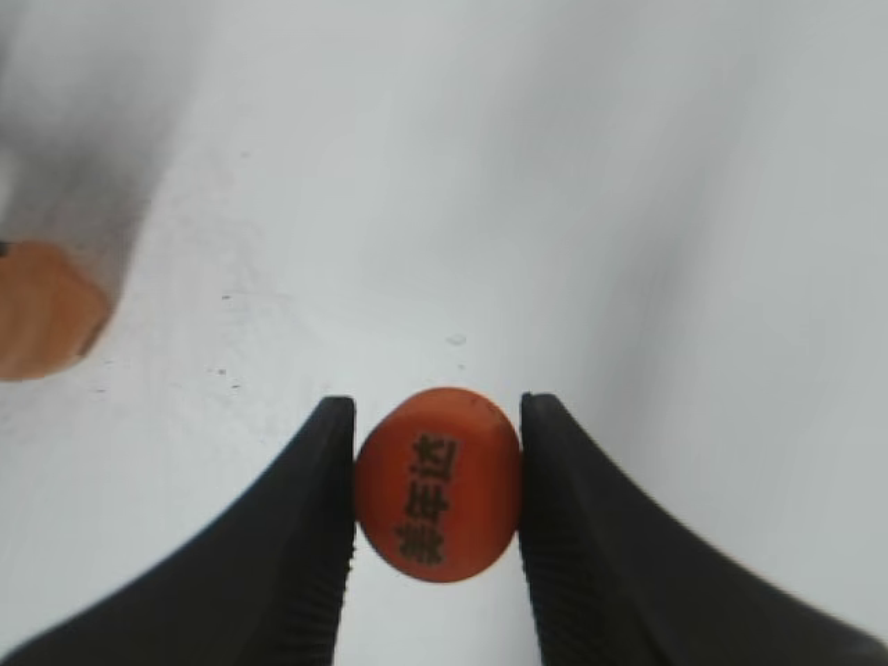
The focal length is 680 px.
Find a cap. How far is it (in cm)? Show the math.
Pixel: (437, 482)
Edges: (437, 387), (437, 583)
Apparent span = 583 - 387 = 196 px
Real span ≈ 3.2 cm
Depth = focal length · real span / apparent span = 680 · 3.2 / 196 = 11.1 cm
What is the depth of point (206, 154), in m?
0.323
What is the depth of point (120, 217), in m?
0.324
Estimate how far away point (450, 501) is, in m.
0.109
